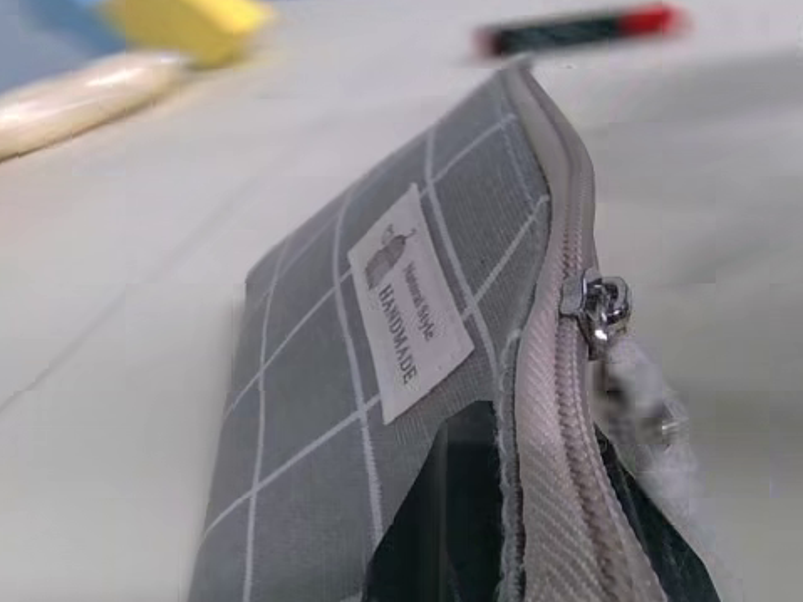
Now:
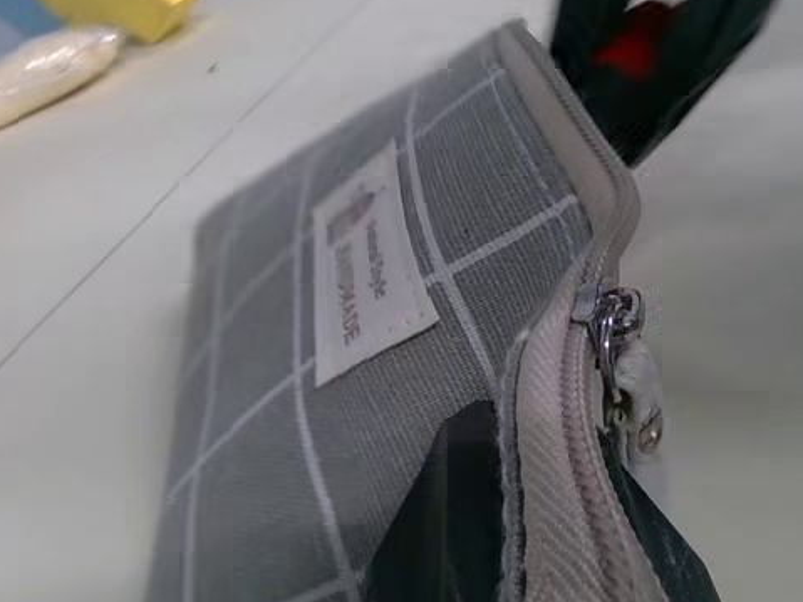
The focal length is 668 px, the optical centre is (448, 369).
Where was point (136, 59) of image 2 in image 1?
[196, 83]
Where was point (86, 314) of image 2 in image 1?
[160, 324]
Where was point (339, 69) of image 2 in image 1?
[402, 103]
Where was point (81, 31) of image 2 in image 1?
[141, 54]
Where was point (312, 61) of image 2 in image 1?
[374, 94]
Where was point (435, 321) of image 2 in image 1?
moved
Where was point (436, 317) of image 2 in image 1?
moved
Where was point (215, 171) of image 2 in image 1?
[284, 193]
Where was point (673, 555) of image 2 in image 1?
on the gripper
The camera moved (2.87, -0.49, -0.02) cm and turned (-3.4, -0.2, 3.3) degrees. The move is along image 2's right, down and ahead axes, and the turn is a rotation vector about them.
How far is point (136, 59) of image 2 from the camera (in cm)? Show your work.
Same point in image 1: (196, 83)
Lens distortion: small
Corrected for the turn = (196, 83) rotated by (3.4, 0.2, -3.3) degrees = (174, 51)
Parallax in x = 174 − 136 = 38 px
Pixels from centre = 174 − 448 = -274 px
Depth = (focal length × move right − pixels from centre × move ahead) / parallax = (668 × 2.87 − (-274) × (-0.02)) / 38 = (1917.16 − 5.48) / 38 = 1911.68 / 38 = 50.3 cm
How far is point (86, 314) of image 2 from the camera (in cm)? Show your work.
Same point in image 1: (160, 324)
Lens distortion: small
Corrected for the turn = (160, 324) rotated by (3.4, 0.2, -3.3) degrees = (158, 301)
Parallax in x = 158 − 86 = 72 px
Pixels from centre = 158 − 448 = -290 px
Depth = (focal length × move right − pixels from centre × move ahead) / parallax = (668 × 2.87 − (-290) × (-0.02)) / 72 = (1917.16 − 5.8) / 72 = 1911.36 / 72 = 26.5 cm
